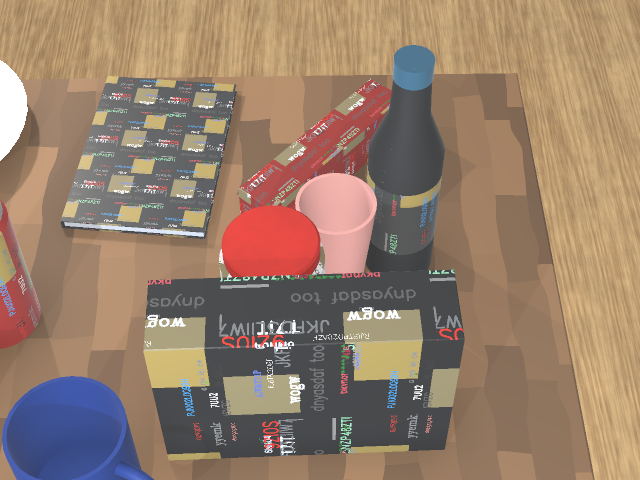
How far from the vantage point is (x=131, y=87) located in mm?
1090

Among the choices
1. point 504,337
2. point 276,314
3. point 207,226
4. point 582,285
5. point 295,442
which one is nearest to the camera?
point 276,314

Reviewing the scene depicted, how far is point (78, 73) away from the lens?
2441 mm

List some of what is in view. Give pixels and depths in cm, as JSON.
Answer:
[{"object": "box", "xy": [321, 150], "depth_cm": 98.1}, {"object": "bottle", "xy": [406, 168], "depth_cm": 83.8}]

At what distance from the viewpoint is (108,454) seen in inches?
33.13

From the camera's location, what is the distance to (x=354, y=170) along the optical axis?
1026 millimetres

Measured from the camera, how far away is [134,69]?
2449mm

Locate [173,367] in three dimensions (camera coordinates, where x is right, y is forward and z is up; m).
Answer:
(-0.099, 0.739, -0.086)

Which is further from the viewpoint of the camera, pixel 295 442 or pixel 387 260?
pixel 387 260

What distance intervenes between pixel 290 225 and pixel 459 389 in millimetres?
203

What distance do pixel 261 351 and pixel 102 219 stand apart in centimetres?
31.2

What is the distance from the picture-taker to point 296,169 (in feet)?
3.171

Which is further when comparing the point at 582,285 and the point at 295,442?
the point at 582,285

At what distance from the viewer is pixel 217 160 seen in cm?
102.8

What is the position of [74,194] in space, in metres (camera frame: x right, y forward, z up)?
(-0.225, 1.001, 0.042)

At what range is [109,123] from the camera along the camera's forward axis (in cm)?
105.9

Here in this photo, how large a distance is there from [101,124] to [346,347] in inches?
17.36

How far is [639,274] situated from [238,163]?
49.59 inches
